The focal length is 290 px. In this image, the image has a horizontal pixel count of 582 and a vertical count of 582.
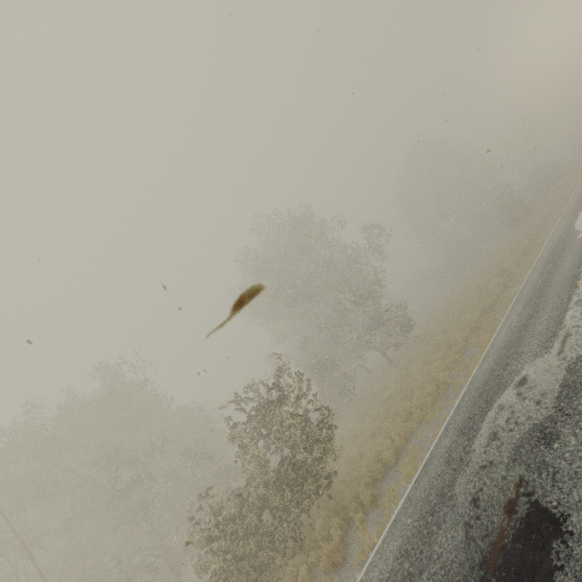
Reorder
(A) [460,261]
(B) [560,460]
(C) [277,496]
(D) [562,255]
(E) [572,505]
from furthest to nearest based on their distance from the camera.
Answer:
(A) [460,261] → (D) [562,255] → (C) [277,496] → (B) [560,460] → (E) [572,505]

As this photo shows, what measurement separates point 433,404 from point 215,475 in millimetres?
16097

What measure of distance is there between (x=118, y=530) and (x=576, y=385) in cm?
2469

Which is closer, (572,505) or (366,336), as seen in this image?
(572,505)

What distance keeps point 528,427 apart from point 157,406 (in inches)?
910

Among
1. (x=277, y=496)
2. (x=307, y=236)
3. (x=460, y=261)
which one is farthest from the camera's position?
(x=460, y=261)

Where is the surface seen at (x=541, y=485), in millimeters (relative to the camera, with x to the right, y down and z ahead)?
(3827, 2966, 4445)

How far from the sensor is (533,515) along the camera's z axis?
13.7ft

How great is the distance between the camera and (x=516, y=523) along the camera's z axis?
14.0ft

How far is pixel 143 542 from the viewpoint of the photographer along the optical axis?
21500 millimetres

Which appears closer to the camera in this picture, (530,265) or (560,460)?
(560,460)

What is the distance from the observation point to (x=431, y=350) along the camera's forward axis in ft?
58.9

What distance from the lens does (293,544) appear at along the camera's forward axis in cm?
1108

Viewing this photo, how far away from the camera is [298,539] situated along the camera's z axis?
33.9 ft

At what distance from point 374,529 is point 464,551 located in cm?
403

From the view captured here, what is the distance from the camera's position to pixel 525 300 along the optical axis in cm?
1168

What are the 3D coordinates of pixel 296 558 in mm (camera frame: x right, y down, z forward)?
(163, 8750, 9508)

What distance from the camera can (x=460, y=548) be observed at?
15.5 feet

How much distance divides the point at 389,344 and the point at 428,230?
91.0 feet

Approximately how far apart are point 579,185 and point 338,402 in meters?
26.2

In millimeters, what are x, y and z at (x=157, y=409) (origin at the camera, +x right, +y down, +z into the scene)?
(-9764, 8698, 21328)
